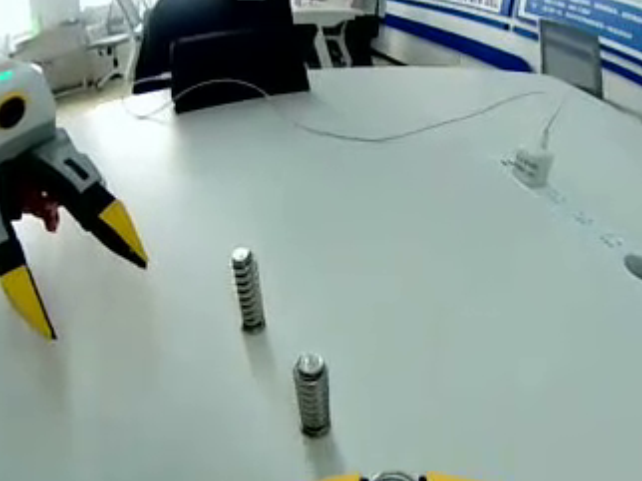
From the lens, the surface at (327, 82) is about 0.73 meters away.
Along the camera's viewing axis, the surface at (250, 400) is 0.22 meters out.
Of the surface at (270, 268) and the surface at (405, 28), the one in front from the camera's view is the surface at (270, 268).
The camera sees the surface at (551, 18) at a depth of 2.07 meters.
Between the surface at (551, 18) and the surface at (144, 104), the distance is 2.48 meters.
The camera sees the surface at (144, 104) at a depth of 0.66 meters.
